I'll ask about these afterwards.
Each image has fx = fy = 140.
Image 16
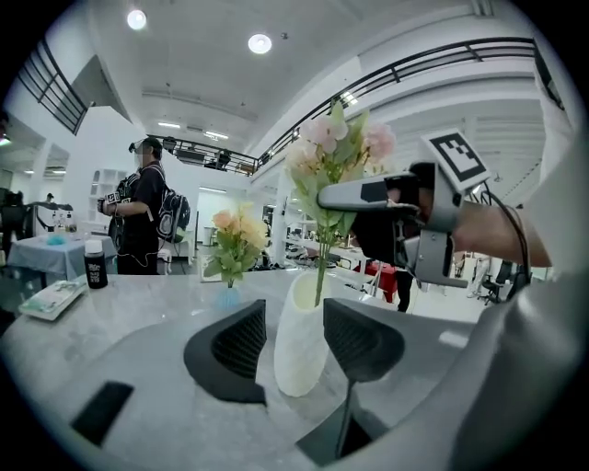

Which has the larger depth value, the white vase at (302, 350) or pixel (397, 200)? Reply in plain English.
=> I think the white vase at (302, 350).
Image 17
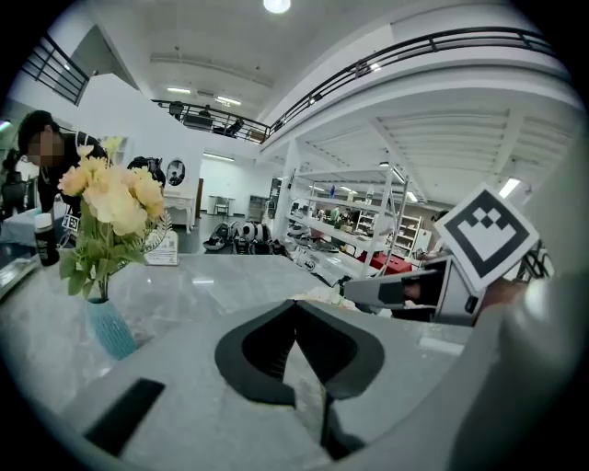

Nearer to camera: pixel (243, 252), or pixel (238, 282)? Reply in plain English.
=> Should be pixel (238, 282).
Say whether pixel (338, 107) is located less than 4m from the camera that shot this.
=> Yes
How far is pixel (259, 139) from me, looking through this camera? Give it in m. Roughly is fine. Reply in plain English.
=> It's about 4.6m away.
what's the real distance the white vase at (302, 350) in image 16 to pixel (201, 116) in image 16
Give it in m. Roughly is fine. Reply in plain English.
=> My estimate is 8.5m.
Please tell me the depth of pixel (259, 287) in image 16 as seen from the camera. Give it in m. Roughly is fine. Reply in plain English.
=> It's 0.6m away.
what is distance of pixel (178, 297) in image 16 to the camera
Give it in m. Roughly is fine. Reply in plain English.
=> The depth is 0.4m.
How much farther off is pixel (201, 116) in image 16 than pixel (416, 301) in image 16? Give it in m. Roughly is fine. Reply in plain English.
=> Something like 2.5m.
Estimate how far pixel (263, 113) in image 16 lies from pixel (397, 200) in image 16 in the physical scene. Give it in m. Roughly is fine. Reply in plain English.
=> Around 7.3m, point to point.
